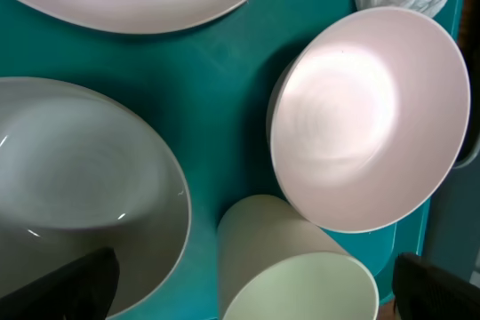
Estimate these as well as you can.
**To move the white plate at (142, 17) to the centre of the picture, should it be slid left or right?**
right

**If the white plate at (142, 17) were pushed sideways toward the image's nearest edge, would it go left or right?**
left

